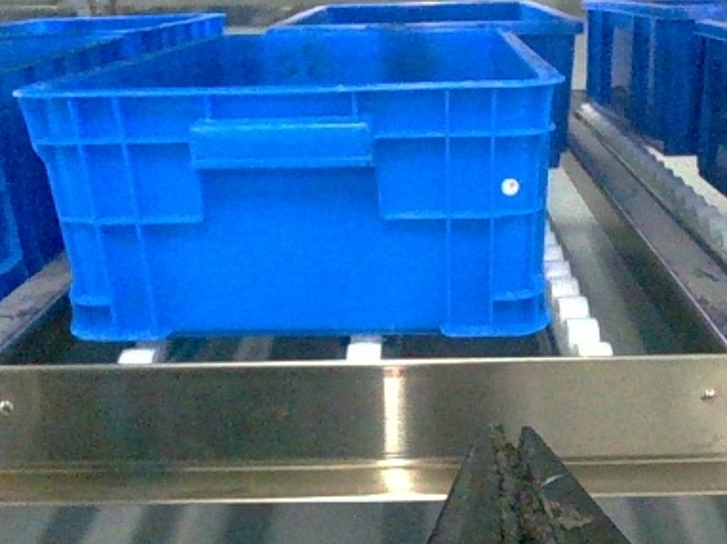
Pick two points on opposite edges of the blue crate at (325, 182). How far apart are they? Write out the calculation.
Actual size ≈ 29.7 cm
Opposite edges: (51, 185), (544, 180)
Apparent size = √((544 - 51)² + (185 - 180)²) = 493 px
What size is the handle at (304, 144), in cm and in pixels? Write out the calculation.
Actual size ≈ 10.2 cm
Opposite edges: (191, 144), (372, 144)
Apparent size = 372 - 191 = 181 px
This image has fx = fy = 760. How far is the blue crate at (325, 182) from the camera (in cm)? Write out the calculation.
Distance = focal length · actual size / apparent size = 760 · 29.7 / 493 = 45.8 cm
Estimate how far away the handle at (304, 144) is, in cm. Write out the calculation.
Distance = focal length · actual size / apparent size = 760 · 10.2 / 181 = 42.8 cm
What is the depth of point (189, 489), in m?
0.46
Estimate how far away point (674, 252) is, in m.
0.59
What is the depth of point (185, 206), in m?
0.46
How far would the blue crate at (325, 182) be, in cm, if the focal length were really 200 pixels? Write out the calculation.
Distance = focal length · actual size / apparent size = 200 · 29.7 / 493 = 12.0 cm
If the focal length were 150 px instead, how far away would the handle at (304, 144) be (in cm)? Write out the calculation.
Distance = focal length · actual size / apparent size = 150 · 10.2 / 181 = 8.5 cm
